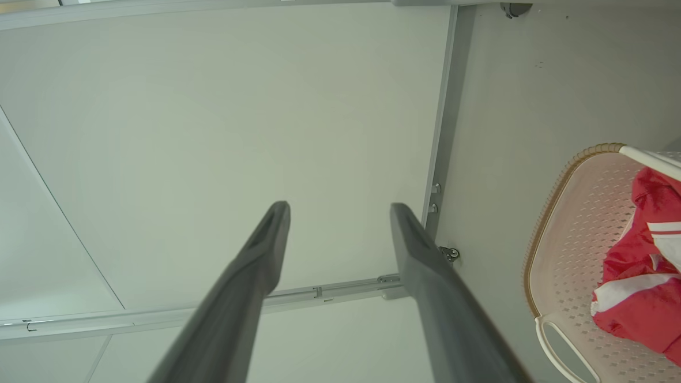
What's the camera depth reading for the surface at (x=236, y=218)? Report lengths in centimetres. Just the number.
92.5

What's the z-distance of the surface at (x=454, y=101) from the camera? Report lengths in centimetres. Just the number.
85.5

i need the depth for the surface at (x=354, y=330)
Report lengths in centimetres. Just the number.
93.5

Estimate depth: the surface at (x=474, y=222). Report lengths in centimetres. Just the number.
86.1

